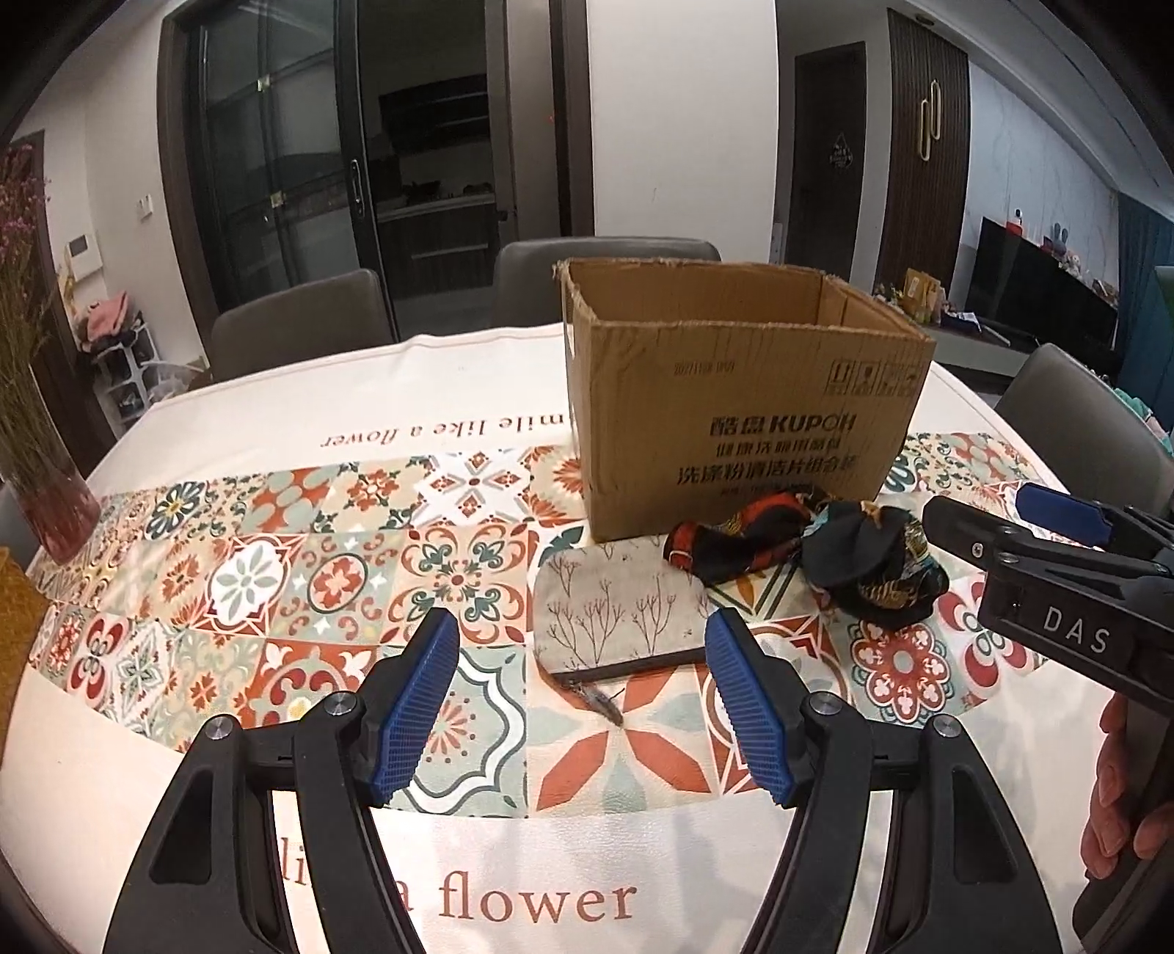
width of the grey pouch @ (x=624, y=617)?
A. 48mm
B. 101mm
B. 101mm

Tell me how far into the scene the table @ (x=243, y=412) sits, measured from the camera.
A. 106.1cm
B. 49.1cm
B. 49.1cm

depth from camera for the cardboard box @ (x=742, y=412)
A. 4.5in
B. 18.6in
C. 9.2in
C. 9.2in

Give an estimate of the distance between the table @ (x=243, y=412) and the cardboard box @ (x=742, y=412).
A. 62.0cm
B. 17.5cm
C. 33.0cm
A. 62.0cm

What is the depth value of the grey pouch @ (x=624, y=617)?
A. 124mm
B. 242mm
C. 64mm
B. 242mm

